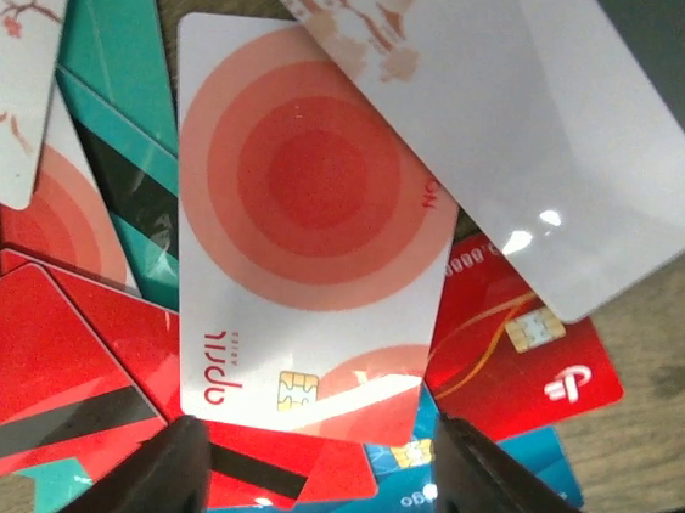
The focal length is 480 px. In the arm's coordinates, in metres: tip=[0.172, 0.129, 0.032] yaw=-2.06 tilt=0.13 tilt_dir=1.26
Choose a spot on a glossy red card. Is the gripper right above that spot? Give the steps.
Glossy red card: pixel (28, 378)
Going straight down, the gripper lands at: (331, 387)
Offset right in the image ≈ -0.080 m
Offset up in the image ≈ -0.007 m
Image right, in the arm's axes = (cos(yaw), sin(yaw)) = (cos(-2.06), sin(-2.06)) = (-0.470, -0.883)
Image up, in the arm's axes = (-sin(yaw), cos(yaw)) = (0.883, -0.470)
Move = offset right × image right + offset up × image up = -0.080 × (-0.470, -0.883) + (-0.007) × (0.883, -0.470) = (0.031, 0.074) m
Goal = tip + move = (0.172, 0.129) + (0.031, 0.074) = (0.203, 0.203) m
Length of the move = √(0.031² + 0.074²) = 0.080 m
Lined up (within 0.02 m)? 0.080 ≥ 0.02, so no
